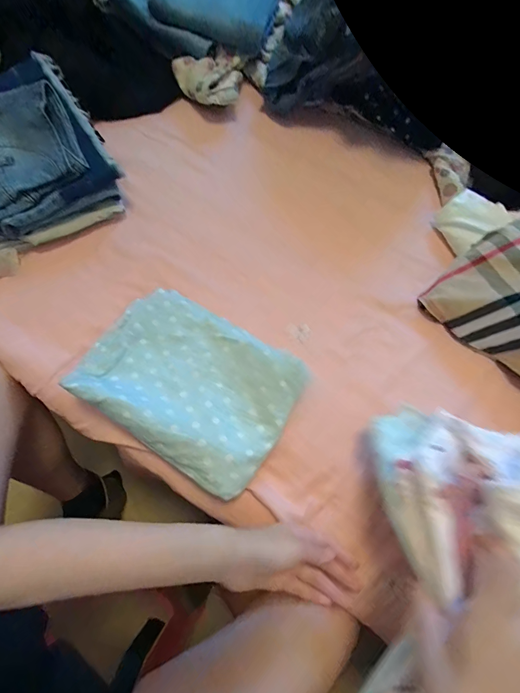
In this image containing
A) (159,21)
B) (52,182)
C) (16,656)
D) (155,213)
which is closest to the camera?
(16,656)

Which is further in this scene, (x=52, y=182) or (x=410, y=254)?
(x=410, y=254)

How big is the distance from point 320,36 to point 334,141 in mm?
161

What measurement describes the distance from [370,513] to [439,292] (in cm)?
32.6

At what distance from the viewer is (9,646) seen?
0.36m

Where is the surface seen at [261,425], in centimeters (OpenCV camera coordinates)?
(-0.1, 9.4, 39.6)

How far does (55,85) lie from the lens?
46.1 centimetres

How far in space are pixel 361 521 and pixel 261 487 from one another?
128 mm

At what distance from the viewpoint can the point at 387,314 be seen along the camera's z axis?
51.8 cm

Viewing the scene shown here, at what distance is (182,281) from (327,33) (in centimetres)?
47.6

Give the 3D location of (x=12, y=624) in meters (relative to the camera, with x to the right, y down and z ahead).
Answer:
(-0.290, 0.323, 0.373)

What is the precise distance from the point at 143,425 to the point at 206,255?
0.982ft

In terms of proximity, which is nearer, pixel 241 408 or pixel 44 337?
pixel 241 408

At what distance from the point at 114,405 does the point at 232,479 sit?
15.8cm

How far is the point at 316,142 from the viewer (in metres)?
0.62

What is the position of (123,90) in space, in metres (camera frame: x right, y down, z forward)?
(-0.268, -0.498, 0.585)

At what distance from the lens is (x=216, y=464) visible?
0.37 m

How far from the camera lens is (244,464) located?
1.243ft

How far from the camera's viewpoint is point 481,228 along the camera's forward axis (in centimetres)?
51.2

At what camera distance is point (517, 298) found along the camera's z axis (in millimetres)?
452

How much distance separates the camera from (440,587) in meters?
0.28

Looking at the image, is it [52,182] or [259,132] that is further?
[259,132]

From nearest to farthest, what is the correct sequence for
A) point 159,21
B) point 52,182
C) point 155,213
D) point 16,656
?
point 16,656
point 52,182
point 155,213
point 159,21
